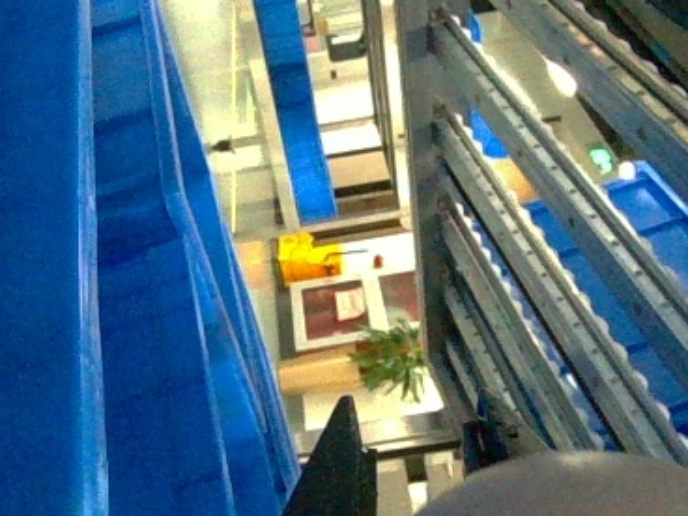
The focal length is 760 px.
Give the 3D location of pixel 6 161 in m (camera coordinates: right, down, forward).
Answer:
(-0.124, -0.035, 0.275)

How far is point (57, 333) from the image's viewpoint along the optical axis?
210mm

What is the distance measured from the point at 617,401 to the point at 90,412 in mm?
610

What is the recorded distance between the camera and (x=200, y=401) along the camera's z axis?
481mm

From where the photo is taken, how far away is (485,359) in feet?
3.766

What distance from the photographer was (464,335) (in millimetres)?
1199

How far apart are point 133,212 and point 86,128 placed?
294mm

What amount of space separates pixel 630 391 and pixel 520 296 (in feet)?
0.993

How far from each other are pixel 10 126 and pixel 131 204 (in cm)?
31.0

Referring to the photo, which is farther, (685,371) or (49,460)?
(685,371)

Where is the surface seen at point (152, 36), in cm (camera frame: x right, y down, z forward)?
(-19.6, -22.7, 77.0)

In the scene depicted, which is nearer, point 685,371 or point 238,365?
point 685,371

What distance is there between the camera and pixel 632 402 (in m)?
0.698

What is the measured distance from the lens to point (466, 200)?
1.086 meters

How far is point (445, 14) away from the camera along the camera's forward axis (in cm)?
89.7

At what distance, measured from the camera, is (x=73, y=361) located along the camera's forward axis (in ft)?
0.663

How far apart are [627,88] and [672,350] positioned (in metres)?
0.194

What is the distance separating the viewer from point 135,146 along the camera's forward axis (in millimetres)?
644

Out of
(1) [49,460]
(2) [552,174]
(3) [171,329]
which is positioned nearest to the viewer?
(1) [49,460]

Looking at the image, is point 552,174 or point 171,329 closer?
point 171,329

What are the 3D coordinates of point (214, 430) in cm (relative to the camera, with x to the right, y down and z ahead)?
(-8.0, 10.6, 46.4)

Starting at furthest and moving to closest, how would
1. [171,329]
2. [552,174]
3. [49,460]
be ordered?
[552,174] > [171,329] > [49,460]

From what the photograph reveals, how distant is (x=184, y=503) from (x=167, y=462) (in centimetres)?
3.2
